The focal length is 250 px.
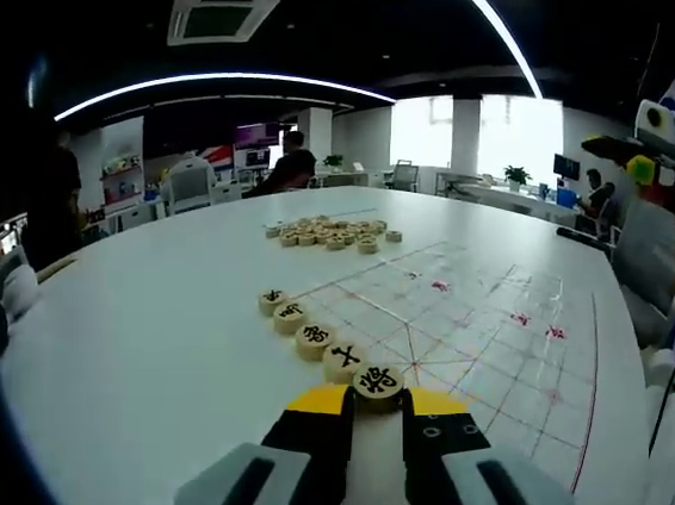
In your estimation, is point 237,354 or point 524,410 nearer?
point 524,410

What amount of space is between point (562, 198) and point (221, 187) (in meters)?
3.479

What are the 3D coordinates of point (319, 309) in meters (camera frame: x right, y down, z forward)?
(-0.016, 0.047, 0.207)

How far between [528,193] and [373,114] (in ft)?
15.491

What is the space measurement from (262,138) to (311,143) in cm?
347.9

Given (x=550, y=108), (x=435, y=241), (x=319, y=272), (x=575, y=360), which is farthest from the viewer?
(x=550, y=108)

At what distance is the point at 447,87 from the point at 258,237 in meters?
5.401

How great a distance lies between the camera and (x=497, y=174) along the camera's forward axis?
3.842m

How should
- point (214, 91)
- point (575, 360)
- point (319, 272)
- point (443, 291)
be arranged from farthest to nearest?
1. point (214, 91)
2. point (319, 272)
3. point (443, 291)
4. point (575, 360)

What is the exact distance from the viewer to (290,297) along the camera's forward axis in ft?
0.750

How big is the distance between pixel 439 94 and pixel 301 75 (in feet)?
9.187

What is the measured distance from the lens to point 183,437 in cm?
8.7

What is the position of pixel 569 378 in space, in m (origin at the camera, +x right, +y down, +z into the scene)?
(0.152, 0.082, 0.098)

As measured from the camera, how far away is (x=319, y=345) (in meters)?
0.146

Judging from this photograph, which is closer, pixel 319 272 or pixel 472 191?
pixel 319 272

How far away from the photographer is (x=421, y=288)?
0.233m

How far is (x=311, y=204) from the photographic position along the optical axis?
0.736 metres

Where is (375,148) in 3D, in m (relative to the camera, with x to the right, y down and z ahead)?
(0.873, -2.618, 5.894)

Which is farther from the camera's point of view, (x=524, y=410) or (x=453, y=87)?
(x=453, y=87)

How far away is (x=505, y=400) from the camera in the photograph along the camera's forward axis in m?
0.100

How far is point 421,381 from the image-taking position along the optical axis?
12.5cm

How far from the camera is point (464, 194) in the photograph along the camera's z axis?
13.745 feet

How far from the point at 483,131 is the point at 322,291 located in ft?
16.731
